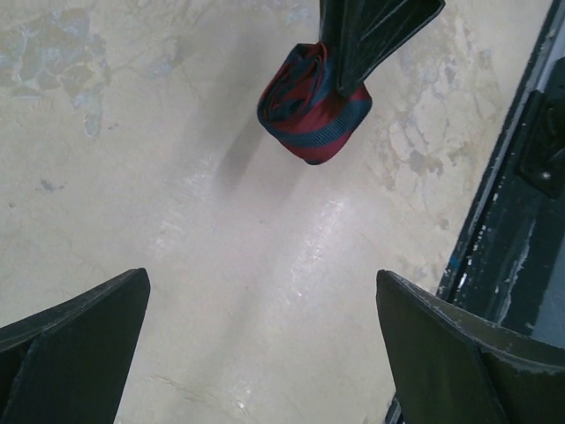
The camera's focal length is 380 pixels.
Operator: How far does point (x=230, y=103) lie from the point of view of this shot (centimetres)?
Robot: 36.2
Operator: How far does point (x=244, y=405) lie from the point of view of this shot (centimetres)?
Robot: 32.8
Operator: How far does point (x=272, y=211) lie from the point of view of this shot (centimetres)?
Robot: 36.1
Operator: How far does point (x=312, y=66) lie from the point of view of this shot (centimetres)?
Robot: 25.1
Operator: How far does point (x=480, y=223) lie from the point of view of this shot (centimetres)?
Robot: 44.3
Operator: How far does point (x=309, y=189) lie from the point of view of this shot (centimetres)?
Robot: 37.7
